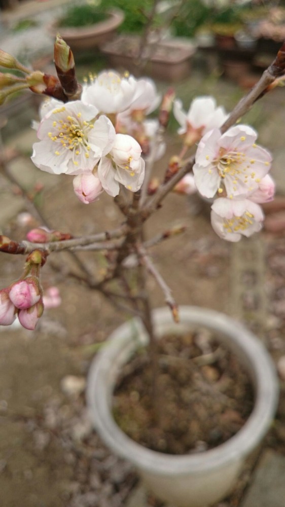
Along the viewing direction, how far away is the pot rim seen at (196, 460)?
A) 47 inches B) 5 inches C) 10 inches D) 22 inches
D)
Please work out how wide the pot rim seen at (196, 460) is.
A) 3 inches B) 7 inches C) 1 inch
B)
